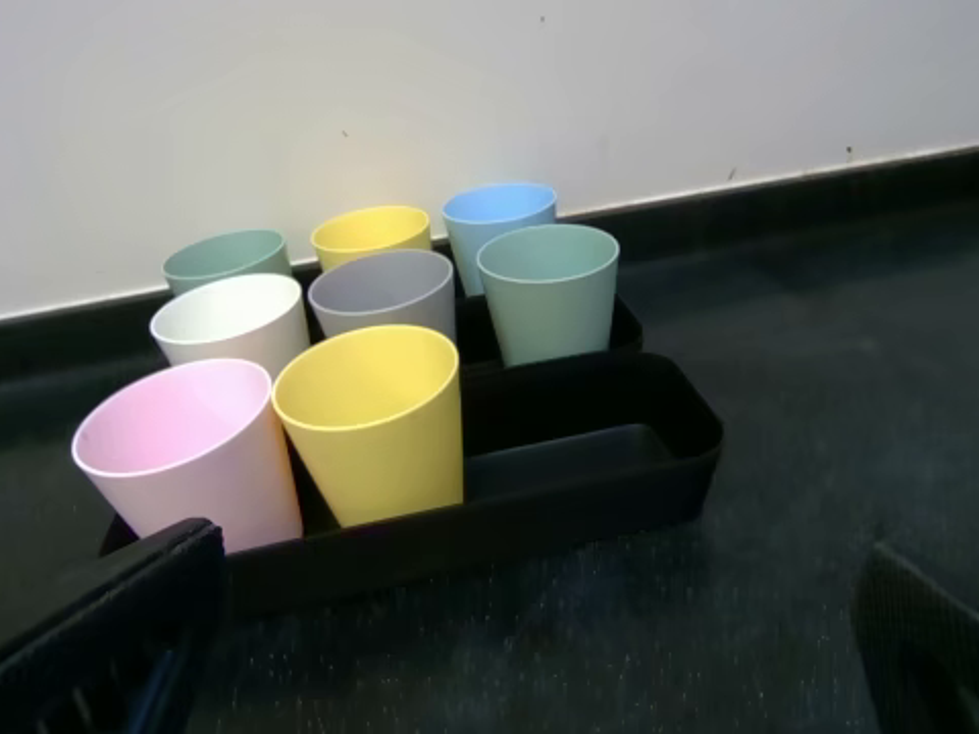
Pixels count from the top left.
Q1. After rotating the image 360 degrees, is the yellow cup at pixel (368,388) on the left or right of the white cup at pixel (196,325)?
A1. right

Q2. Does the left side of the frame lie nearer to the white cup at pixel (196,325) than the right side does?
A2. yes

